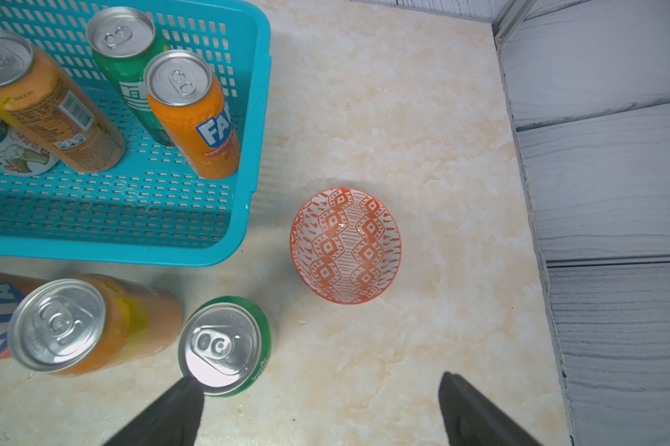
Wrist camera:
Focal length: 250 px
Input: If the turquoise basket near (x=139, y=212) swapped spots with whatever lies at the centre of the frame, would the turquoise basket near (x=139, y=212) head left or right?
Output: right
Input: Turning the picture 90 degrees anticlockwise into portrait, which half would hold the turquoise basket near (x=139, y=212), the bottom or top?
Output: bottom
